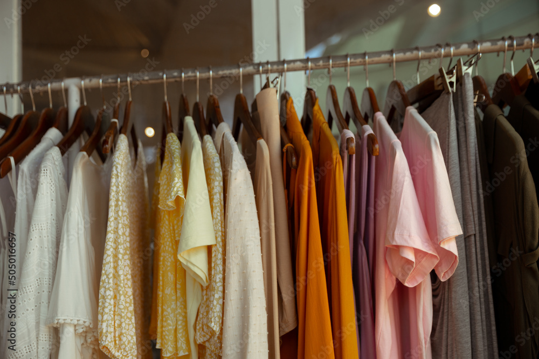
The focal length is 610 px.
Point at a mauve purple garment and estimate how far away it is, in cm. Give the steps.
Pixel: (350, 209)
Opposite edges: (345, 129), (360, 356)
Size in pixels = √((360 − 345)² + (356 − 129)²) = 227 px
True size ≈ 52.0 cm
Depth = focal length × true size / size in pixels = 610 × 52.0 / 227 = 139.7 cm
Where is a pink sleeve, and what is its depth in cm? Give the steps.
Pixel: (440, 210)
Opposite edges: (432, 133), (448, 278)
Size in pixels = √((448 − 432)² + (278 − 133)²) = 146 px
True size ≈ 31.2 cm
Depth = focal length × true size / size in pixels = 610 × 31.2 / 146 = 130.4 cm
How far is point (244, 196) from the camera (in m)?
1.331
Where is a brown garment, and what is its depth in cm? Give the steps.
Pixel: (279, 210)
Opposite edges: (268, 90), (288, 331)
Size in pixels = √((288 − 268)² + (331 − 90)²) = 242 px
True size ≈ 55.1 cm
Depth = focal length × true size / size in pixels = 610 × 55.1 / 242 = 138.9 cm
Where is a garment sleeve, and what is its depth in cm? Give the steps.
Pixel: (406, 229)
Opposite edges: (396, 147), (414, 286)
Size in pixels = √((414 − 396)² + (286 − 147)²) = 140 px
True size ≈ 29.7 cm
Depth = focal length × true size / size in pixels = 610 × 29.7 / 140 = 129.4 cm
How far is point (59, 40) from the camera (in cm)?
208.4
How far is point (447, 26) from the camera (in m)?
2.002
